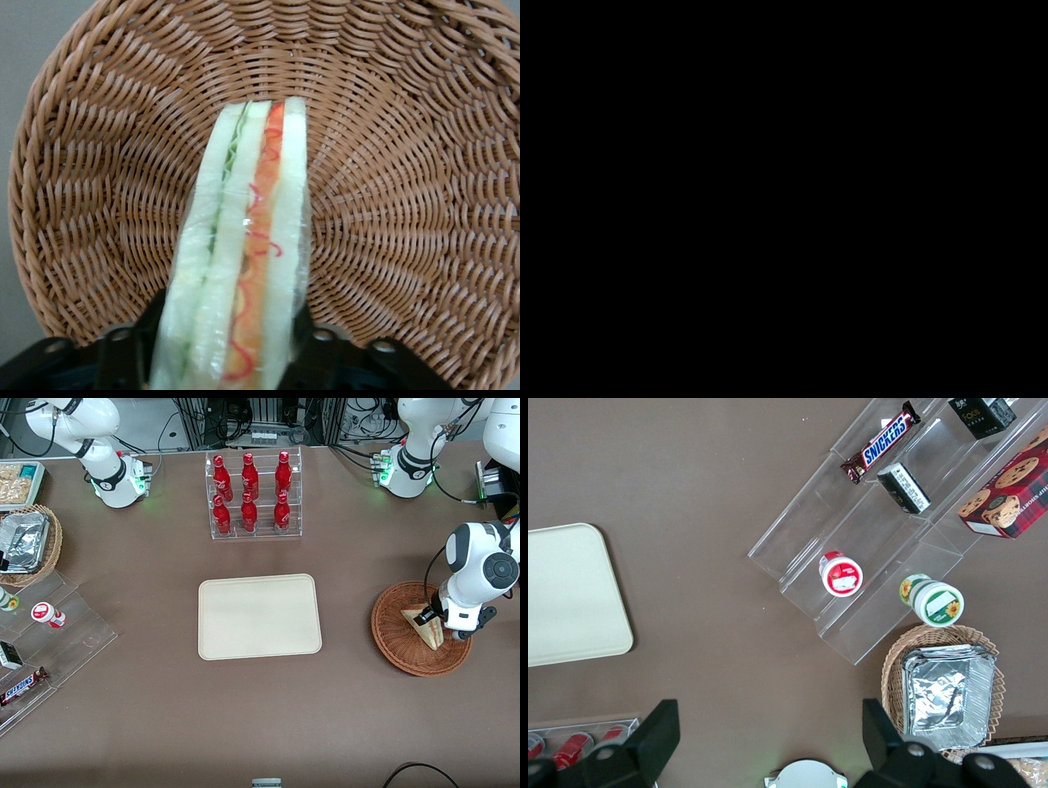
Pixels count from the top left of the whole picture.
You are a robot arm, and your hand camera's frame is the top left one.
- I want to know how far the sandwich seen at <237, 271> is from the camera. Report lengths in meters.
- 0.128m
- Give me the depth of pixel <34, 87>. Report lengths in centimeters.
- 16.2cm
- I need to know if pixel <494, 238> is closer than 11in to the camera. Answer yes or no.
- yes
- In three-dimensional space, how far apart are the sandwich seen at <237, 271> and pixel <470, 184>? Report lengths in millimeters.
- 152mm
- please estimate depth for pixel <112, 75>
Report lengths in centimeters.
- 17.4cm
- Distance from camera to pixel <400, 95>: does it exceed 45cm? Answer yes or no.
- no
